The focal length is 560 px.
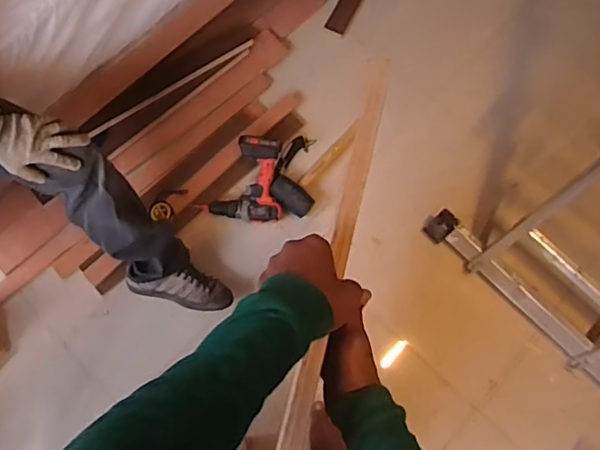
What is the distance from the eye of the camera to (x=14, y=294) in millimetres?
1361

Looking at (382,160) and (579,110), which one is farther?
(579,110)

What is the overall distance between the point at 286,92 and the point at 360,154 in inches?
39.89

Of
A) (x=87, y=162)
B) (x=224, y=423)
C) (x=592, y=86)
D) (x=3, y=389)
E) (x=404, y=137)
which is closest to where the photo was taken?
(x=224, y=423)

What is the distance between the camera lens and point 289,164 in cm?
151.4

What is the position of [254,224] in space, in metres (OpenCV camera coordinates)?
(-0.121, -0.002, 1.446)

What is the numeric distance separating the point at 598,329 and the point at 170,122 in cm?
118.5

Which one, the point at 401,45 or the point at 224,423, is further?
the point at 401,45

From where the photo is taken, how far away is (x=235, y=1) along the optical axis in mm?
1592

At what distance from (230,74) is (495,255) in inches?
33.80

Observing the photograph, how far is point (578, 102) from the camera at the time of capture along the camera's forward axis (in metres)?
1.732

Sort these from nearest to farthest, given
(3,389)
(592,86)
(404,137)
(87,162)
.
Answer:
(87,162) → (3,389) → (404,137) → (592,86)

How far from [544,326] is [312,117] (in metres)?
0.774

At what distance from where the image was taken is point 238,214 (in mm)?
1440

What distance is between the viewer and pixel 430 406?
4.633 ft

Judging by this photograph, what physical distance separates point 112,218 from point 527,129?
3.694 feet

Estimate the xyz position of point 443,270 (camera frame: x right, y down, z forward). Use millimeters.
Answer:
(355, 110, 1449)

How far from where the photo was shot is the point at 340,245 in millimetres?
584

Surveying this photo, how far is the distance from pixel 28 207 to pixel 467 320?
1130mm

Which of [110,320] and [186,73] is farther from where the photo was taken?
[186,73]

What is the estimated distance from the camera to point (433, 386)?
1409mm

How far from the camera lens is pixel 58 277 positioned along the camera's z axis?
1371mm

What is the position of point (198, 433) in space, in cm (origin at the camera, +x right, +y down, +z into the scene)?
(-7.2, 14.6, 39.8)
